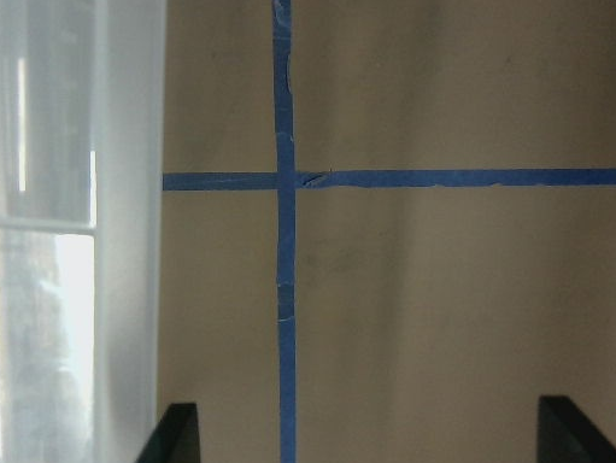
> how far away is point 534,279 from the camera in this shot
About 34.0 centimetres
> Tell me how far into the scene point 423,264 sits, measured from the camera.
About 33.3 centimetres
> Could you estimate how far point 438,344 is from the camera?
About 34.8 centimetres
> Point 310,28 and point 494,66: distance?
About 10.4 centimetres
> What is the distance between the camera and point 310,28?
About 29.4 centimetres
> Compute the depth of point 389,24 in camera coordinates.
About 29.5 centimetres
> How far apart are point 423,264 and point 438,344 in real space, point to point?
About 5.3 centimetres
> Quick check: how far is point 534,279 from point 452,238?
About 5.9 centimetres
